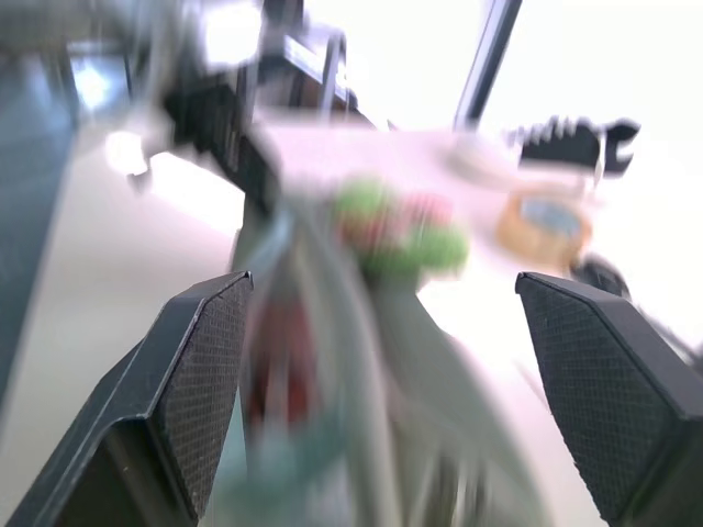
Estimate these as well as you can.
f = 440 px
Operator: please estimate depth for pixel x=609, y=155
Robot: Around 62.7 centimeters.
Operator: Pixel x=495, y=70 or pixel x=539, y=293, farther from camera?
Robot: Pixel x=495, y=70 lies farther out.
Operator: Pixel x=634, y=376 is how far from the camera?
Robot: Maybe 6.2 centimeters.
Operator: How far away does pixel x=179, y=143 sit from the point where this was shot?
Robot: Close to 24.8 centimeters.
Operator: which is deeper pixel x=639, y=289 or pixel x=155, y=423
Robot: Pixel x=639, y=289, I'd say.
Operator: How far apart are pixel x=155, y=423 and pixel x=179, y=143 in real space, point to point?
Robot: About 22.2 centimeters, straight-line.
